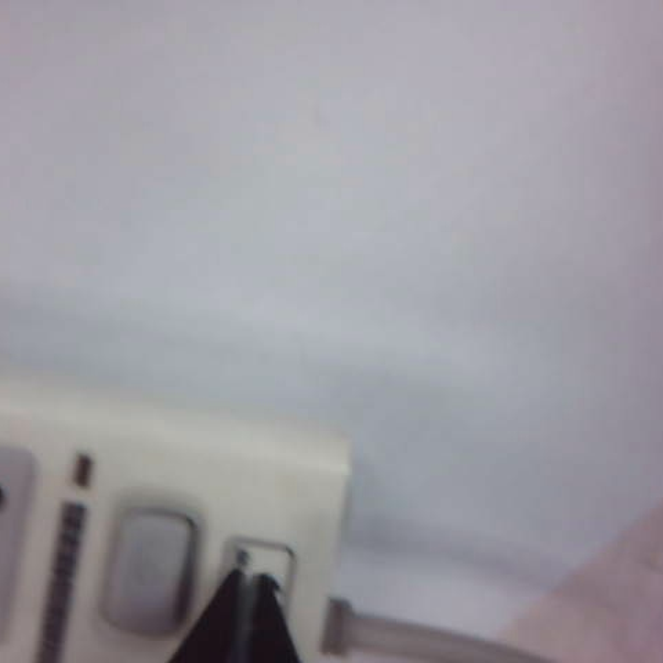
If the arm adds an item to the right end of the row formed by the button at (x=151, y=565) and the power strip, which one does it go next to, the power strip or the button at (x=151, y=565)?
The button.
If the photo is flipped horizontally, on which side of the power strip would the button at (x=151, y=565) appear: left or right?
Left.
